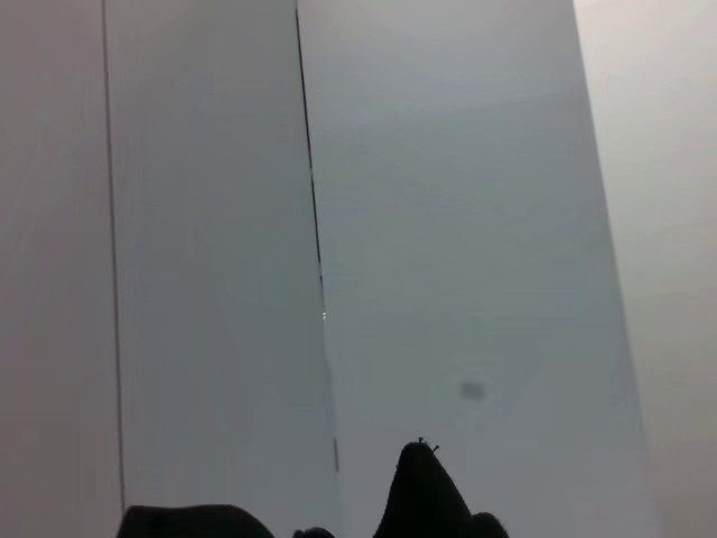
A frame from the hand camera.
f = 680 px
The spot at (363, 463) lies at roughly 38 inches from the camera.
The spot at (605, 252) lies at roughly 35 inches from the camera.
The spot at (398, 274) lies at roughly 39 inches from the camera.
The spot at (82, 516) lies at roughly 22 inches from the camera.
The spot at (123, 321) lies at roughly 24 inches from the camera.
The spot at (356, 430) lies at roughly 38 inches from the camera.
